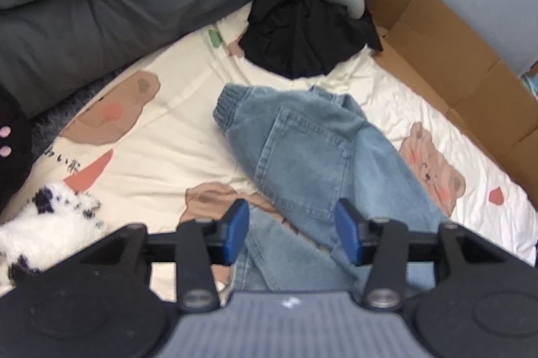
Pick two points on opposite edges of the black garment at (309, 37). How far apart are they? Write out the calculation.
True span ≈ 23.7 cm
Opposite edges: (252, 5), (347, 59)
Span in pixels = √((347 - 252)² + (59 - 5)²) = 109 px
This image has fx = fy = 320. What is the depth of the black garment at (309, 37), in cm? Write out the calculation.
Depth = focal length × true span / span in pixels = 320 × 23.7 / 109 = 69.6 cm
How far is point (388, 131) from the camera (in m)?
0.68
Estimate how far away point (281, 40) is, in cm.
64.4
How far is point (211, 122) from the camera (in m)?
0.55
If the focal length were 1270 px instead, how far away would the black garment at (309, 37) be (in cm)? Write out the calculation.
Depth = focal length × true span / span in pixels = 1270 × 23.7 / 109 = 276.1 cm
